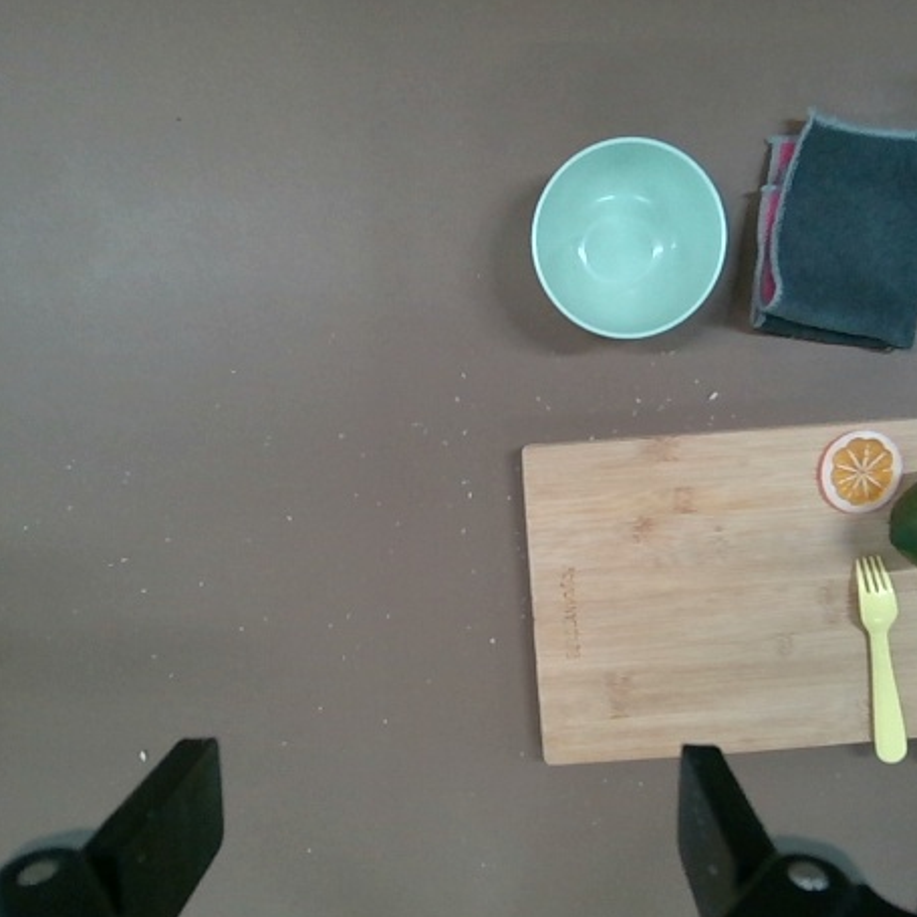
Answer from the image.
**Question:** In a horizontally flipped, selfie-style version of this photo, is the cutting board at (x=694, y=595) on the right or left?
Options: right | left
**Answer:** left

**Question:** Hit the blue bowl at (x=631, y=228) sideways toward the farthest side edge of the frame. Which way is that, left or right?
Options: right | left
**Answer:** left

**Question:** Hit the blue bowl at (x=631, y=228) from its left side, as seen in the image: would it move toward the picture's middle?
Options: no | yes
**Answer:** no

